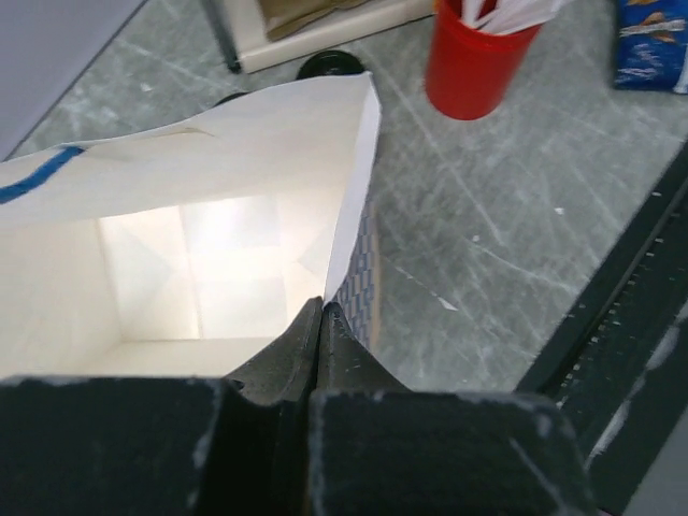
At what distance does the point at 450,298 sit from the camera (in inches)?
19.60

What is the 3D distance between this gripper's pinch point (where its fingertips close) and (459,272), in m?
0.382

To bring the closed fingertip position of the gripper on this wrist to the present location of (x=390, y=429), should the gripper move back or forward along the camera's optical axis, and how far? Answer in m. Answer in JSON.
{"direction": "back", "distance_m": 0.117}

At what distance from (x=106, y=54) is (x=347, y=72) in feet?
1.153

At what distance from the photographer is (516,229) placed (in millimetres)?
506

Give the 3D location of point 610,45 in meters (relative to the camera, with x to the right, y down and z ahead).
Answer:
(0.346, -0.278, 0.538)

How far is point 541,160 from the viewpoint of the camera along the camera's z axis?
518mm

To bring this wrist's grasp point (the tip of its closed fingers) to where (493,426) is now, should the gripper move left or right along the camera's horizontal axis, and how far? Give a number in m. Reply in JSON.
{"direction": "right", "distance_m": 0.017}

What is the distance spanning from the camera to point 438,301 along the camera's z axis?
1.635 feet

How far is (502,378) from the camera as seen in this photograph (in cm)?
47.8

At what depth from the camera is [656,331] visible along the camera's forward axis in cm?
47.2

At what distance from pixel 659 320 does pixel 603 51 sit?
1.135 ft

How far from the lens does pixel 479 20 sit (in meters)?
0.451

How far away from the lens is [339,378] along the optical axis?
81 millimetres

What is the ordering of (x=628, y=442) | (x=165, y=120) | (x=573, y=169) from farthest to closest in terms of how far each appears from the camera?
1. (x=165, y=120)
2. (x=573, y=169)
3. (x=628, y=442)

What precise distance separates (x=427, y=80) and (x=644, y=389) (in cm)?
43.8

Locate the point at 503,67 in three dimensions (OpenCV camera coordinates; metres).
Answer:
(0.167, -0.201, 0.433)

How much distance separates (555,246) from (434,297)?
0.513 feet

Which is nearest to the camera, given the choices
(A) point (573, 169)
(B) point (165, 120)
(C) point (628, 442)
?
(C) point (628, 442)

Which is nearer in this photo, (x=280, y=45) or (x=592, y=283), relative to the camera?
(x=592, y=283)

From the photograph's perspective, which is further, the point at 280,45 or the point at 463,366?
the point at 280,45

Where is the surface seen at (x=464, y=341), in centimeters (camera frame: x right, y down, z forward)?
(14.2, 9.4, 48.8)

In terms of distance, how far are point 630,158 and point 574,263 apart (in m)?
0.152

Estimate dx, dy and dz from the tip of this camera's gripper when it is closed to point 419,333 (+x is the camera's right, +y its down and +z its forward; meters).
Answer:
(0.096, 0.068, 0.344)

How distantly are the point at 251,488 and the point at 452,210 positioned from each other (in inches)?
19.50

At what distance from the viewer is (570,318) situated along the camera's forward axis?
0.485 metres

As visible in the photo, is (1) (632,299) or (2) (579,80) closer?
(1) (632,299)
